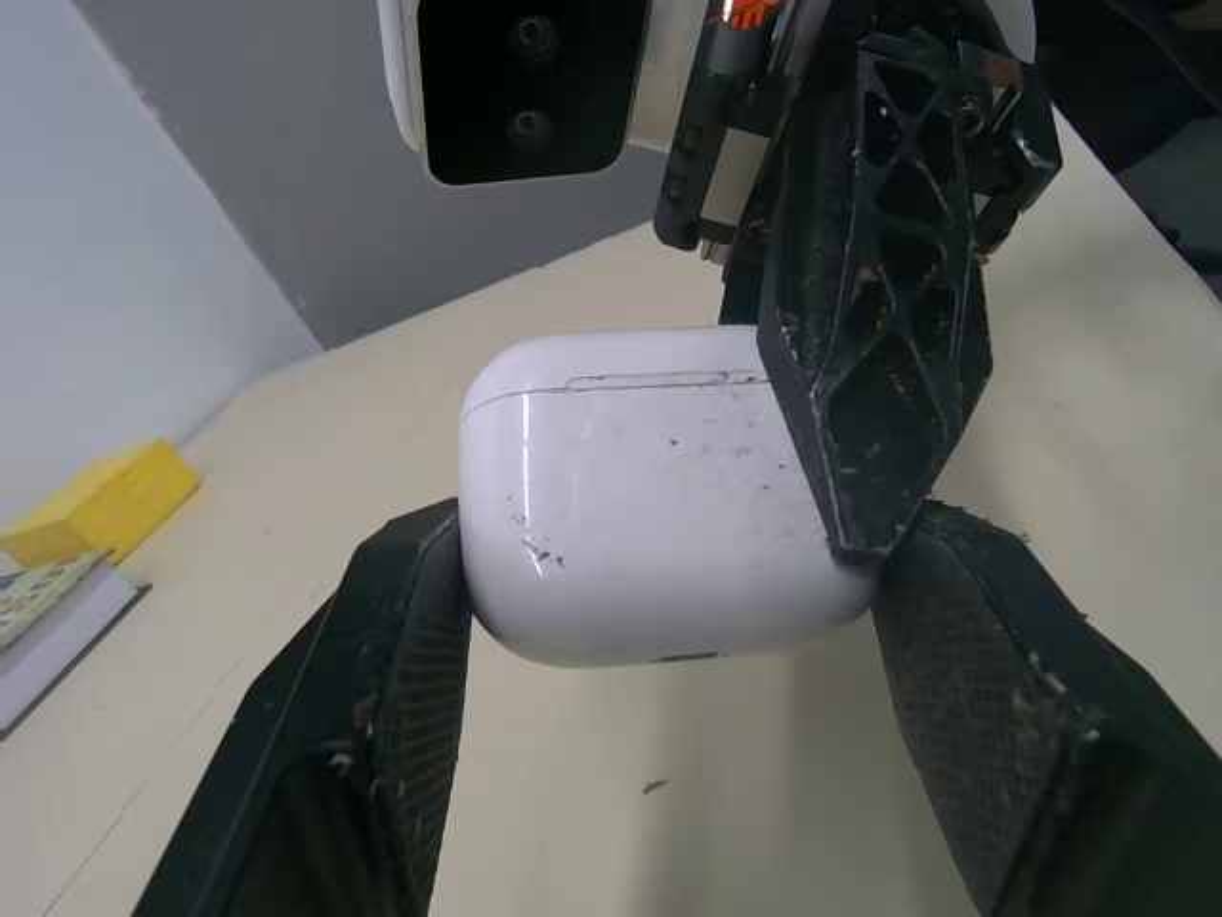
[request] Do you know how wide the white rounded earbud case is? A rough figure will do. Tell me briefly.
[reply] Around 40 mm across.
[request] How far into the scene is the white rounded earbud case, counting from the camera? A rough figure will do. Tell me briefly.
[reply] Around 83 mm.
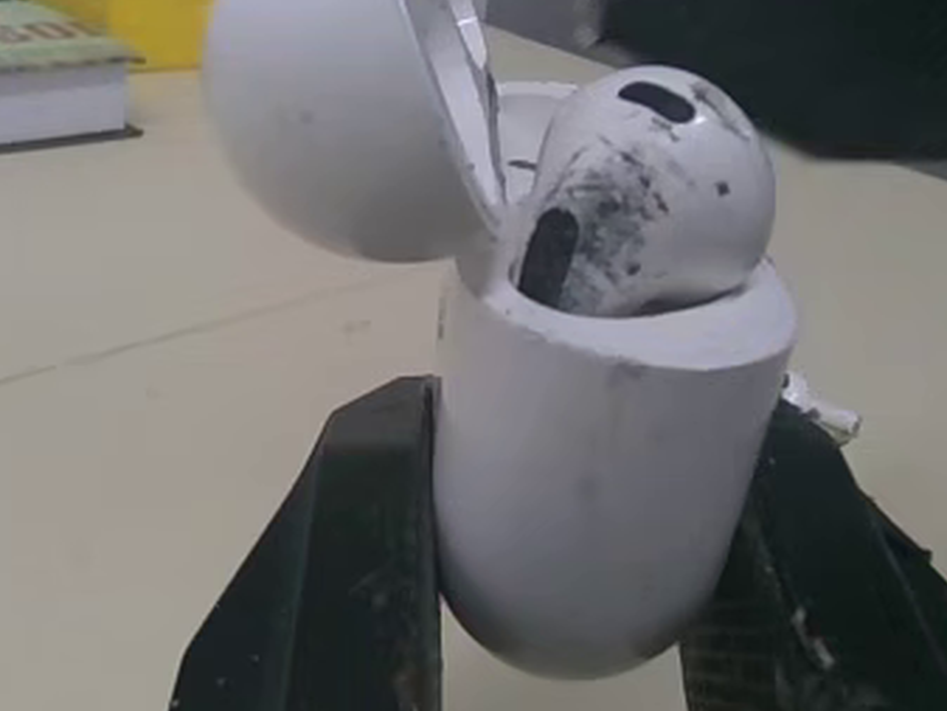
[request] Do you know how wide the earbud at x=644, y=220 is? A rough figure will do. Tell me briefly.
[reply] Around 14 mm across.
[request] How far into the scene is the earbud at x=644, y=220, counting from the camera? A rough figure will do. Tell me briefly.
[reply] Around 63 mm.
